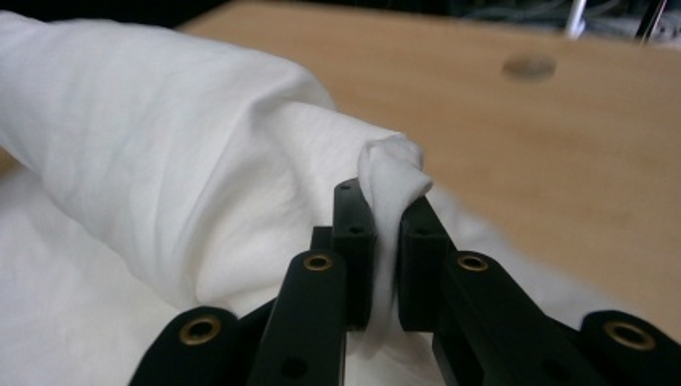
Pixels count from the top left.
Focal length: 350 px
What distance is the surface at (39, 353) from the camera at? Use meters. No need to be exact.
Approximately 0.22m

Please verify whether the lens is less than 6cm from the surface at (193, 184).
No

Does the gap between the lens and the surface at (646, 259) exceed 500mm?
No

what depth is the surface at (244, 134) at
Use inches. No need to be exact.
Approximately 5in

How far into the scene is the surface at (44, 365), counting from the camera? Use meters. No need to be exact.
Approximately 0.21m

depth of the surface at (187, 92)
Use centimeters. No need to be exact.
Approximately 15cm

